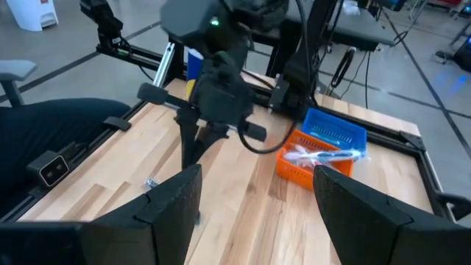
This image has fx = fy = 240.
Is the fingertip distance to the orange tray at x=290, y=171 shorter than 200 millimetres?
Answer: No
